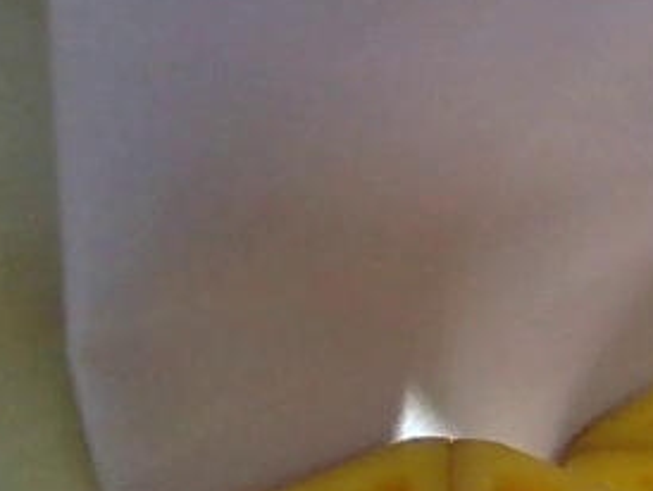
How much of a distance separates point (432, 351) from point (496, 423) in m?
0.02

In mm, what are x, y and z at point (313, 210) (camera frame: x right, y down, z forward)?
(-1, -3, 75)

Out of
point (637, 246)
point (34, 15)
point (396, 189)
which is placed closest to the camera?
point (34, 15)

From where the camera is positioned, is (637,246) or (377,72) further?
(637,246)

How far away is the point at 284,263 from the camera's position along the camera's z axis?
0.08m

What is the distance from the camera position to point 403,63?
0.07 meters

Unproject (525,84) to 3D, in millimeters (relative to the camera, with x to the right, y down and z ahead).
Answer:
(18, -14, 82)

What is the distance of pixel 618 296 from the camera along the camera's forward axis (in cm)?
10.5

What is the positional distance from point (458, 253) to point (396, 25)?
25 millimetres

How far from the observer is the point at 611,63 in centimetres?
8.7

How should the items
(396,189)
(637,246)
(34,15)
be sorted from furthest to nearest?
1. (637,246)
2. (396,189)
3. (34,15)

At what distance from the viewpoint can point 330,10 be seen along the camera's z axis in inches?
2.64

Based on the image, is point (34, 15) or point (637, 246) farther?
point (637, 246)

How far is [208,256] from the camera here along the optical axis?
0.07m

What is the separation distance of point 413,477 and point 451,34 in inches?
1.52

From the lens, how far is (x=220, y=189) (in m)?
0.07

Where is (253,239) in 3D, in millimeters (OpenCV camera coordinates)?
(-5, -1, 73)

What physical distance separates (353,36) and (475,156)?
0.02 metres

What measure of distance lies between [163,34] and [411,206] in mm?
28

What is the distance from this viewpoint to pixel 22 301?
0.07 m

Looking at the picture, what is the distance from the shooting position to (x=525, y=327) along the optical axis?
9.8 cm
